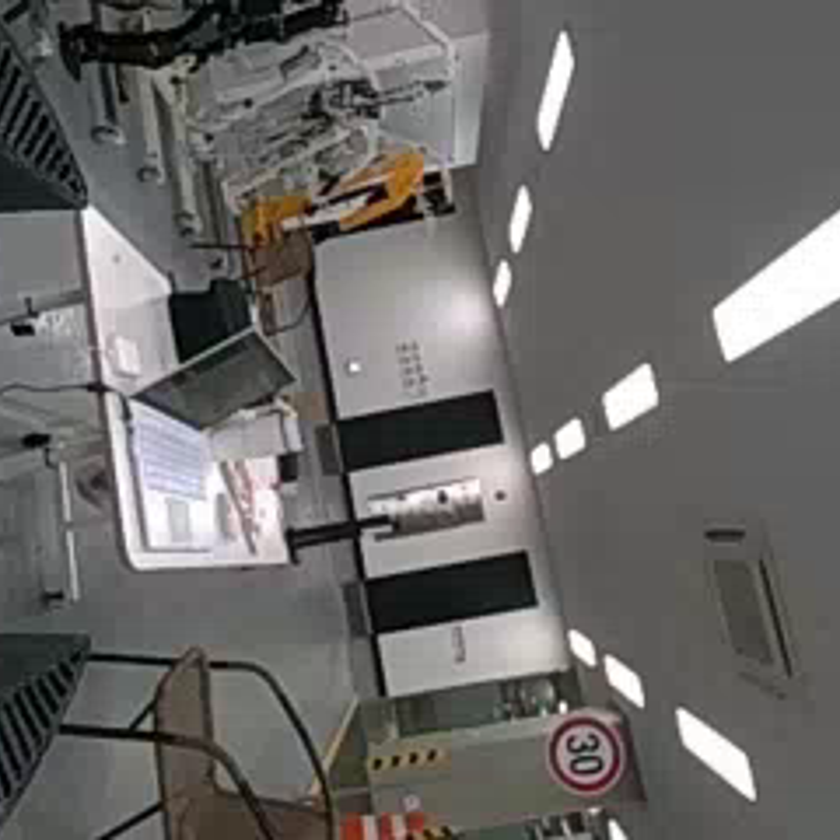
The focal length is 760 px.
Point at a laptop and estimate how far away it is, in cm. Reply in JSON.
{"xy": [232, 376], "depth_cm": 133.8}
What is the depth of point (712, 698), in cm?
482.9
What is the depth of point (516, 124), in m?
7.025
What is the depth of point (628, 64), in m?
4.233
